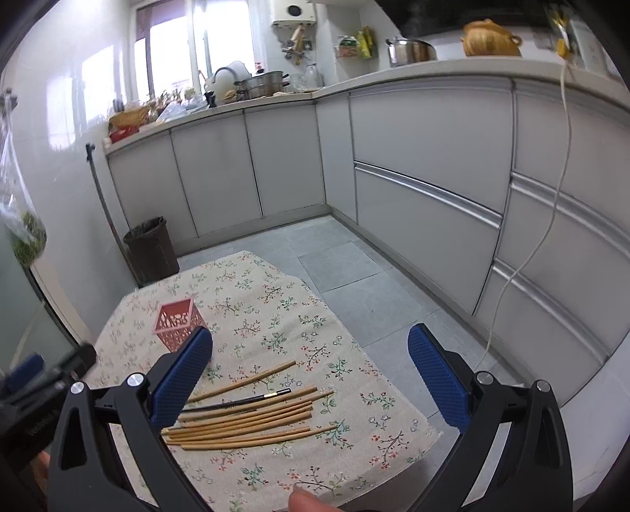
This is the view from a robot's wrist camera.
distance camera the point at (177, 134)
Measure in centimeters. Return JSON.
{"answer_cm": 100}
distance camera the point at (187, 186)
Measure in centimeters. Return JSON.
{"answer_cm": 116}
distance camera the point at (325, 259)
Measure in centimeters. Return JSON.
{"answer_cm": 113}
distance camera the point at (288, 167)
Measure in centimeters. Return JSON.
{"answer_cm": 132}
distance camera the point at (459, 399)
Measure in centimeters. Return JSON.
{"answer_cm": 6}
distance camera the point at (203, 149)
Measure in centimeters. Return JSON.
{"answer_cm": 110}
